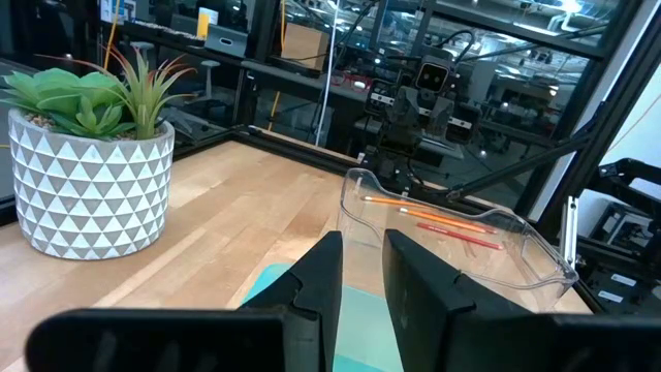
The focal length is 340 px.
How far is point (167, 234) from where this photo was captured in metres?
0.387

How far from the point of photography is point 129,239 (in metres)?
0.328

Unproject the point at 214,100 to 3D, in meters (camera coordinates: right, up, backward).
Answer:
(-1.126, 0.836, -3.148)

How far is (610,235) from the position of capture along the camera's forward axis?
2.896m

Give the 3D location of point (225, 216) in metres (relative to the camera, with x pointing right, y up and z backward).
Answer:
(-0.148, -0.037, -0.458)

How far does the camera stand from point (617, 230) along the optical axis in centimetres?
284.6

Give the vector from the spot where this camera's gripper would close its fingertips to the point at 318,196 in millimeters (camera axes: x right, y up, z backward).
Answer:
(-37, 6, -491)

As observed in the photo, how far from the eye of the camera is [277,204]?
0.532m

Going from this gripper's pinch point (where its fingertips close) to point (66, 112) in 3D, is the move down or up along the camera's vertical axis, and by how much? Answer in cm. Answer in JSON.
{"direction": "up", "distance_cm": 8.5}

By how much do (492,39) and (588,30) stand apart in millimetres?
852

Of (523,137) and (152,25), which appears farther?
(523,137)

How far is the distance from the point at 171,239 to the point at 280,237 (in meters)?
0.132

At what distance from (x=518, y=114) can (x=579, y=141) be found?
3.245m

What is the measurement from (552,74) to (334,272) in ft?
13.331

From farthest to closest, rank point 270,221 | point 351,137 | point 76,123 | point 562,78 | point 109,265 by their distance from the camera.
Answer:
1. point 562,78
2. point 351,137
3. point 270,221
4. point 109,265
5. point 76,123

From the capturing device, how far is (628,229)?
9.153ft

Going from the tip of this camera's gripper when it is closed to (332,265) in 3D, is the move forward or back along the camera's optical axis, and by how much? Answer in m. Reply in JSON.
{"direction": "back", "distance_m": 0.031}

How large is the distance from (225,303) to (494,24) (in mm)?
3801

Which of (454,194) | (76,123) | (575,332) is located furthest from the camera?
(454,194)

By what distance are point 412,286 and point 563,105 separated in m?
4.104

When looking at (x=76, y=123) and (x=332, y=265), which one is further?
(x=76, y=123)

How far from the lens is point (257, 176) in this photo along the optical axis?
60.9 centimetres

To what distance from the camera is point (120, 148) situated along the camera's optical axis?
0.285 meters

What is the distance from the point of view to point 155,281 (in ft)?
1.038

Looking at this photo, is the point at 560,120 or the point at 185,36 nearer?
the point at 185,36

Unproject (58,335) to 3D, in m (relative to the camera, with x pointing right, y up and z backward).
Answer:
(-0.029, -0.016, -0.035)

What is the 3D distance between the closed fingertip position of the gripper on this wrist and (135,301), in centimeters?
26.8
